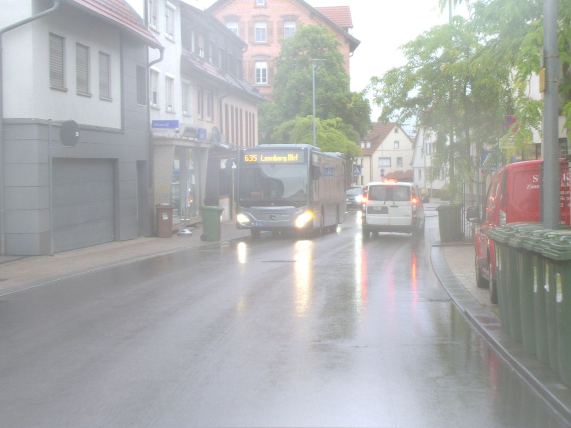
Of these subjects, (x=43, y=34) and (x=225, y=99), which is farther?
(x=225, y=99)

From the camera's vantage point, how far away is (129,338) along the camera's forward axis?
41.5 feet

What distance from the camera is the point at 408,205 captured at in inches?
1536

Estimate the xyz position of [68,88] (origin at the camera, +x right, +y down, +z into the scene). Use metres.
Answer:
(-5.02, -2.89, 28.35)

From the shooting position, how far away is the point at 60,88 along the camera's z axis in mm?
27606

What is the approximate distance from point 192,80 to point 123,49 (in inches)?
491

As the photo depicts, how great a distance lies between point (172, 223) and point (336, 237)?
528cm

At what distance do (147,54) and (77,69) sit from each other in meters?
7.90

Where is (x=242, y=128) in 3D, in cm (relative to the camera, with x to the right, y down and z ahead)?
(-211, -414, 5995)

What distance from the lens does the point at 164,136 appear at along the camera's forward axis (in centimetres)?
4023

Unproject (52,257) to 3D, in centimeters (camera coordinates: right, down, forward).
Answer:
(-491, 92, 2580)

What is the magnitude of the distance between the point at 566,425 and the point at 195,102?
1580 inches

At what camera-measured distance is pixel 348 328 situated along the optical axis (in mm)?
13609

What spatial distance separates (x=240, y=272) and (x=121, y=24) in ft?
39.5

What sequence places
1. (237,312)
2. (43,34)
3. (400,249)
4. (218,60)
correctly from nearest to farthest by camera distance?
(237,312) → (43,34) → (400,249) → (218,60)

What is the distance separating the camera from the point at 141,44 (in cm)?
3582

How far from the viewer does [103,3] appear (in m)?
30.9

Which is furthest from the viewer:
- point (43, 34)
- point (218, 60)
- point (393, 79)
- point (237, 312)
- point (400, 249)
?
point (218, 60)

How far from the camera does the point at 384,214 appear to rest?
129 ft

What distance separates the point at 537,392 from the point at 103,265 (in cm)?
1634

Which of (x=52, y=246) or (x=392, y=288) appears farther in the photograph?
(x=392, y=288)

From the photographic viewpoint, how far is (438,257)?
3425cm

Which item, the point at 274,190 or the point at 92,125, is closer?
the point at 92,125
